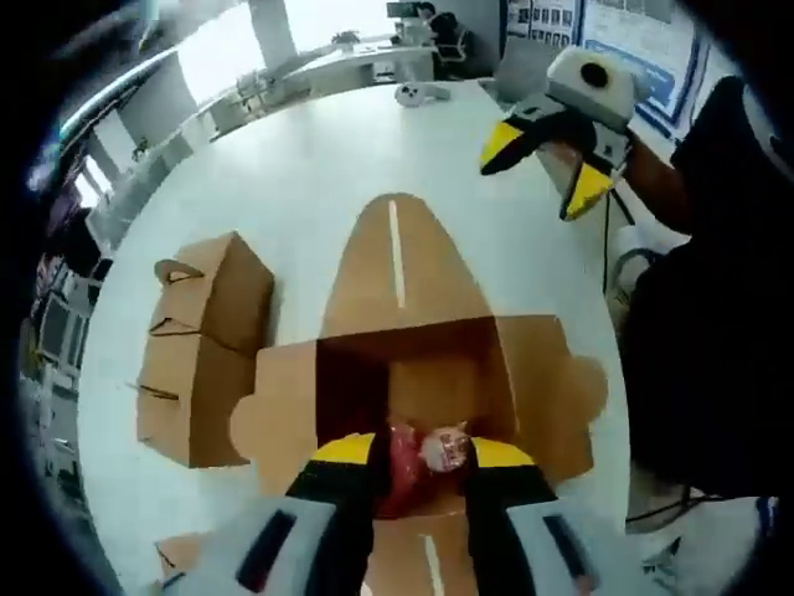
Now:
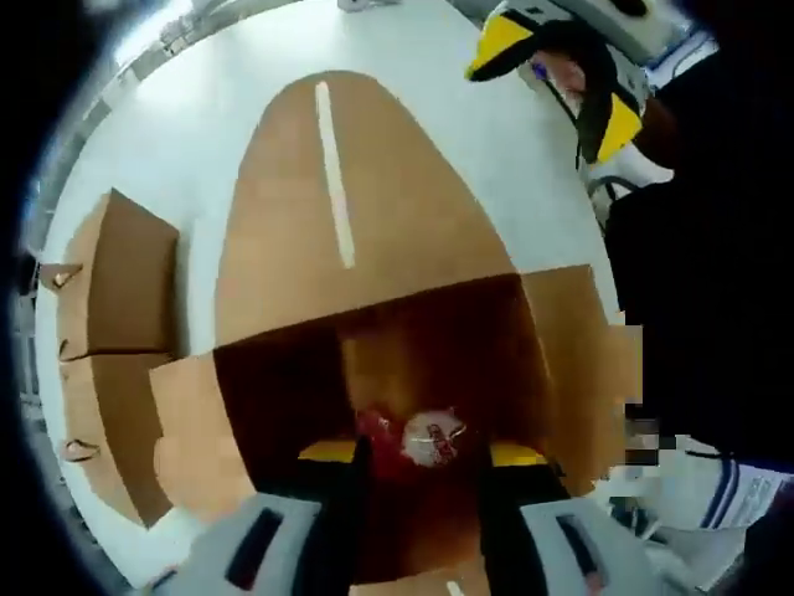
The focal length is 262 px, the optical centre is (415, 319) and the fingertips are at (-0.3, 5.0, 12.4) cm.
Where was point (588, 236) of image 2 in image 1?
[588, 294]
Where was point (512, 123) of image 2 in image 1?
[527, 206]
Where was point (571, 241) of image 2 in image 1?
[567, 298]
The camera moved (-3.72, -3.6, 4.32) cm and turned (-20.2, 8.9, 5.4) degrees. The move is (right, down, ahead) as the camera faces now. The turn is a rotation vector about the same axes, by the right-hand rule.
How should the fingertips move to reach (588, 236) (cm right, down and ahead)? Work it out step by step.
In image 1: (588, 294)
Lens distortion: too large to triangulate
Depth ≈ 17.4 cm
Right of the camera ≈ 14.3 cm
Down from the camera ≈ -6.9 cm
From the fingertips = (right, down, depth) − fingertips = (14.3, -6.9, 17.4) − (-0.3, 5.0, 12.4) = (14.6, -11.9, 5.0) cm
Would closing now pinch that exact spot? no
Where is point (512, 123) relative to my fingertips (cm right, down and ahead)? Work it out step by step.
In image 1: (527, 206)
Lens distortion: too large to triangulate
Depth ≈ 17.7 cm
Right of the camera ≈ 8.9 cm
Down from the camera ≈ -17.9 cm
From the fingertips = (right, down, depth) − fingertips = (8.9, -17.9, 17.7) − (-0.3, 5.0, 12.4) = (9.2, -22.9, 5.3) cm
Would closing now pinch that exact spot? no
